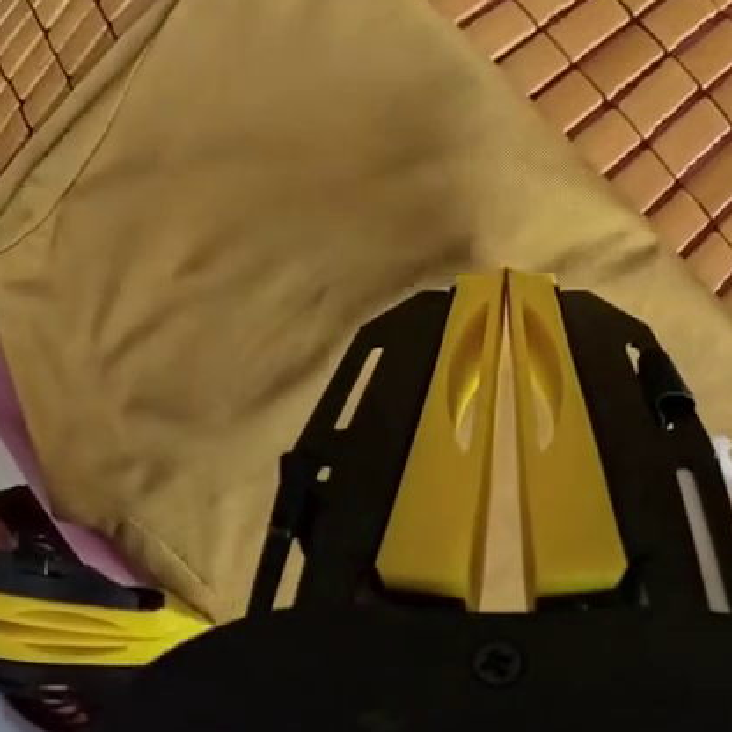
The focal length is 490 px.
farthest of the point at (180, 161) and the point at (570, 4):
The point at (180, 161)
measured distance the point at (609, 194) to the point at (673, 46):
8 cm
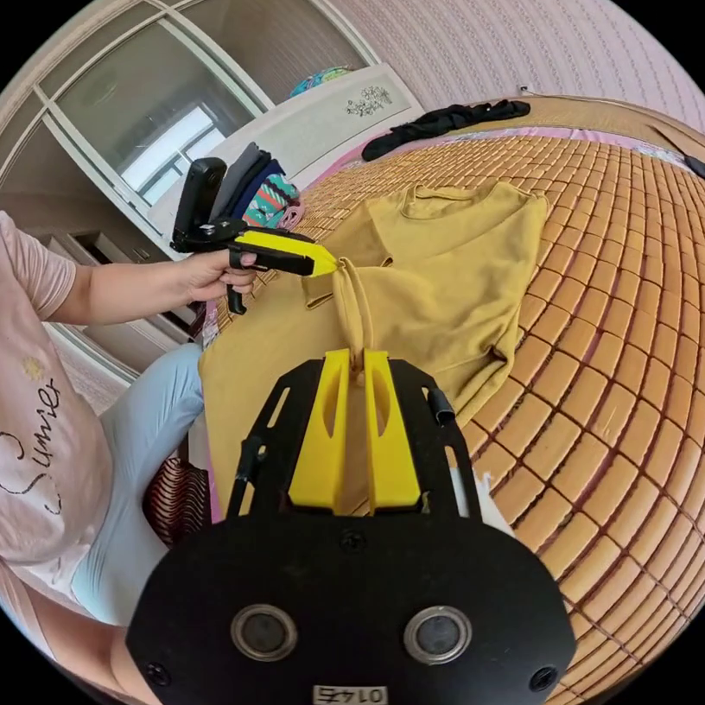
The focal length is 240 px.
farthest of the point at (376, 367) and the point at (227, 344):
The point at (227, 344)
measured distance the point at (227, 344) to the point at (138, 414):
26 cm
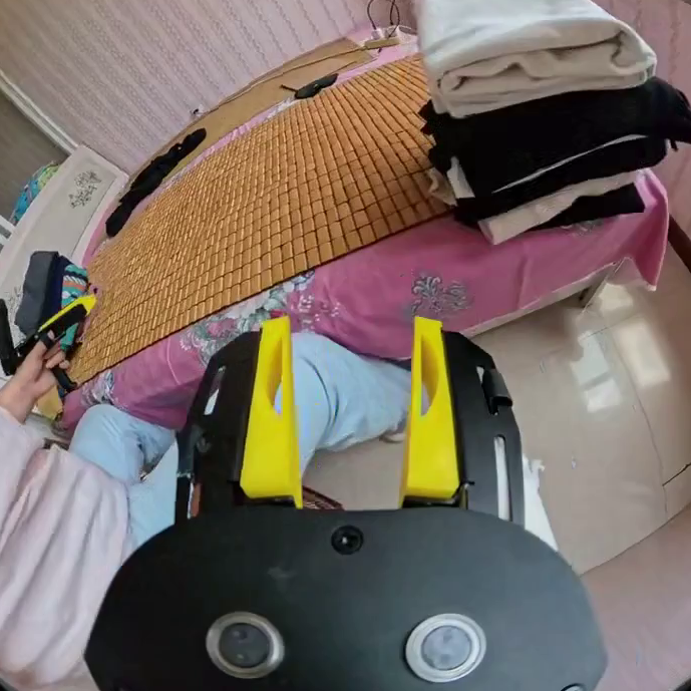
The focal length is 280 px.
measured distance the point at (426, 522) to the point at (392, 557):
1 cm
